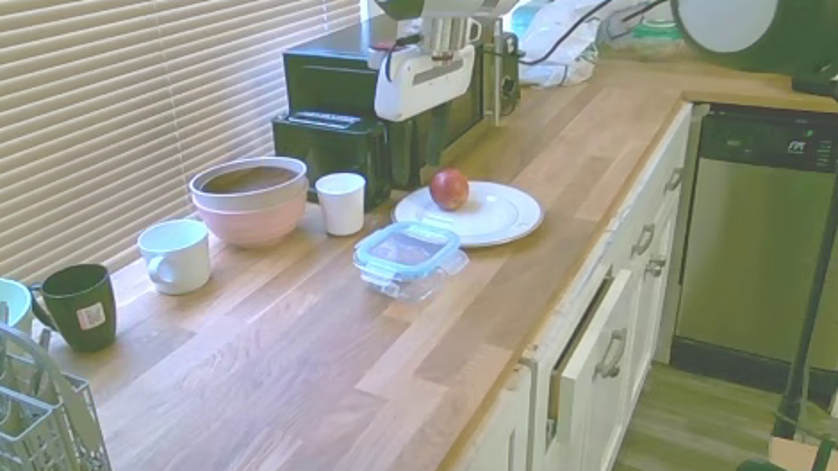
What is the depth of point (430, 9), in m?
0.719
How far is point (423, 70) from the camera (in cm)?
85.1
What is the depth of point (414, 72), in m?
0.833
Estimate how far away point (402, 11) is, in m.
0.711
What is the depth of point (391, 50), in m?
0.806
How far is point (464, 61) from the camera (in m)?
0.942
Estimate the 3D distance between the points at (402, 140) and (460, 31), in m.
0.149
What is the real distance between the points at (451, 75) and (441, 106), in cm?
4.6
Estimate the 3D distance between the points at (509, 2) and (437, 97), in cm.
17.8
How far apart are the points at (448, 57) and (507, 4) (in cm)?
13.1
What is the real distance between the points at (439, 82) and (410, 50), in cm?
7.3
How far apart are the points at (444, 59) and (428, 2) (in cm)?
16.5
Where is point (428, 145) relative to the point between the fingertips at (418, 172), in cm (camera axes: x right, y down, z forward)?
1.6, -3.9, 2.2
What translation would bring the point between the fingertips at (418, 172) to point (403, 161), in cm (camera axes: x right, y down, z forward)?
-2.2, -0.9, -5.8
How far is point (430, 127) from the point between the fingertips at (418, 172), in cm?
6.6
